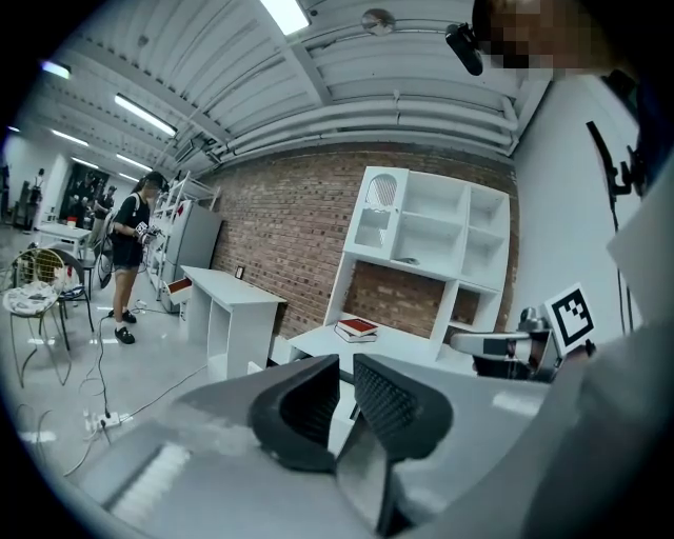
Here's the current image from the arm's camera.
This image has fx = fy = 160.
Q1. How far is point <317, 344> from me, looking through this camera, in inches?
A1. 28.6 in

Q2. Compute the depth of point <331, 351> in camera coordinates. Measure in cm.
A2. 69.6 cm

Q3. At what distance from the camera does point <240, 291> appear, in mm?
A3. 1274 mm

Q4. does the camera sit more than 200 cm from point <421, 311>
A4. No

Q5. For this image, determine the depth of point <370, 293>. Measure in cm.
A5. 122.7 cm

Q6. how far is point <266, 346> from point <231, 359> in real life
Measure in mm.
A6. 393 mm

